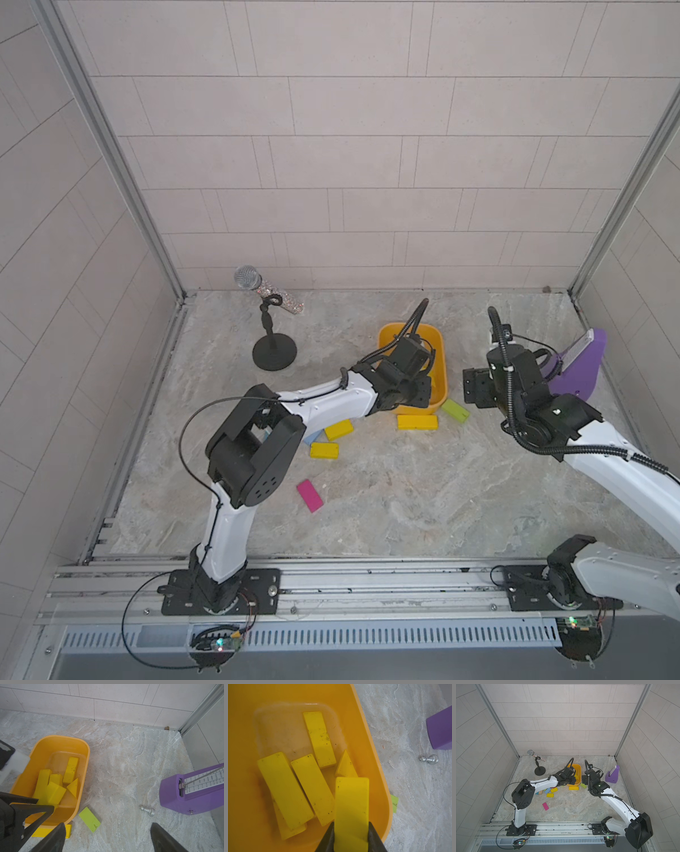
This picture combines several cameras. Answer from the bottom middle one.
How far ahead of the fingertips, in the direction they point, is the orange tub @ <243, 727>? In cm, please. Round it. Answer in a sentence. Only counting the approach direction, the orange tub @ <243, 727> is forward of the fingertip plane by 7 cm.
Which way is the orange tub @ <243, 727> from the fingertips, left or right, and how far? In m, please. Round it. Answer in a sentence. The arm's lateral step to align the jaws with the orange tub @ <243, 727> is 0.14 m to the left.
